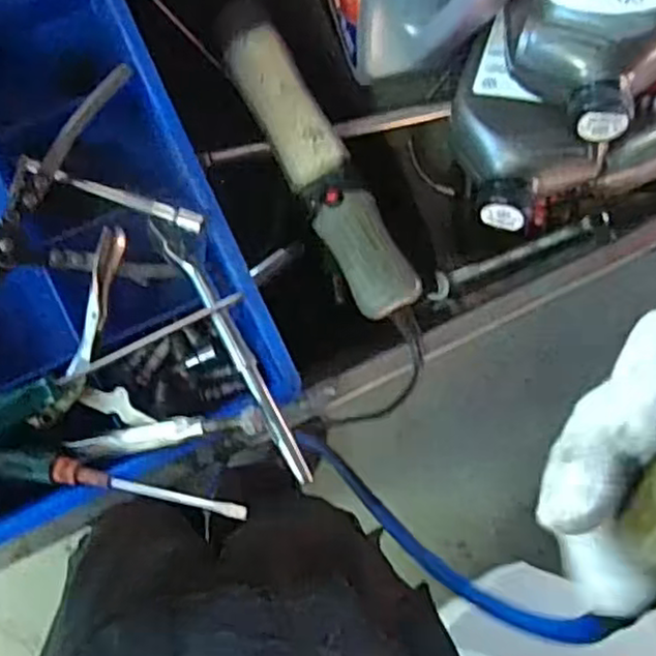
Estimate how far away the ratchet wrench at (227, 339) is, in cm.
52.0
